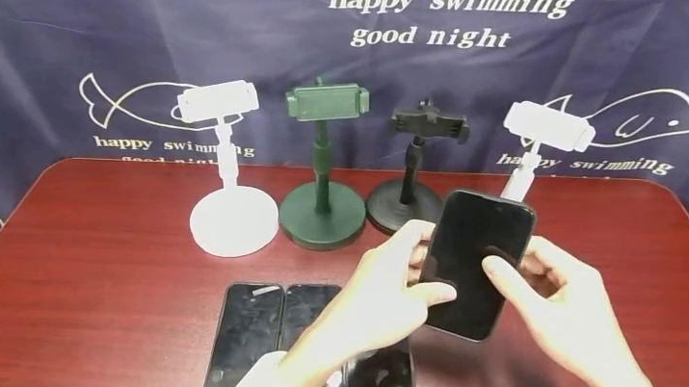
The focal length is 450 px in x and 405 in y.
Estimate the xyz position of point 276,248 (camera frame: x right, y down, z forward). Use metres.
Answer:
(-0.094, 0.084, 0.624)

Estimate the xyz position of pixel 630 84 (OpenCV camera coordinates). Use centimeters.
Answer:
(35.5, -15.1, 57.4)

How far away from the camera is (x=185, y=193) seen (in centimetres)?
70.1

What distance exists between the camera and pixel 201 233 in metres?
0.61

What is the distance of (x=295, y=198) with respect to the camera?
665 mm

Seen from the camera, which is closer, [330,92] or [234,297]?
[330,92]

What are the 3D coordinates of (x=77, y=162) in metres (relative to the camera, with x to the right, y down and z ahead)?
(-0.456, -0.058, 0.751)

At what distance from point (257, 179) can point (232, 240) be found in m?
0.15

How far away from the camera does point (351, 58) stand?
0.54 m

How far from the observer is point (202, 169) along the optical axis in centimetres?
74.8

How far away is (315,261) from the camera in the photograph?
2.009 ft

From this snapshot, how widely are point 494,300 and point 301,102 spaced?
0.858ft

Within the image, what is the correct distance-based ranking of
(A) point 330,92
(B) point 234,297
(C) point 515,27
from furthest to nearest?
(B) point 234,297 > (C) point 515,27 > (A) point 330,92

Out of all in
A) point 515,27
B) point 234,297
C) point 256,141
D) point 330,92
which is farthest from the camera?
point 256,141

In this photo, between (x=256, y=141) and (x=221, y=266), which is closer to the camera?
(x=221, y=266)

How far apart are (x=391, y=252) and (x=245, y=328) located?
24.7 centimetres

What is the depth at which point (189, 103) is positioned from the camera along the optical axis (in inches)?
17.74

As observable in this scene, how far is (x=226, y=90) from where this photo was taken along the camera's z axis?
45.5 cm

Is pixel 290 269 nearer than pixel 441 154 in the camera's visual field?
Yes

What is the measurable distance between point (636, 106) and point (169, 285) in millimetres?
675

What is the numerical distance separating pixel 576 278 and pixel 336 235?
32.2 cm

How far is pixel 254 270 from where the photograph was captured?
596mm

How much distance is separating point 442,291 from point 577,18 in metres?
0.36
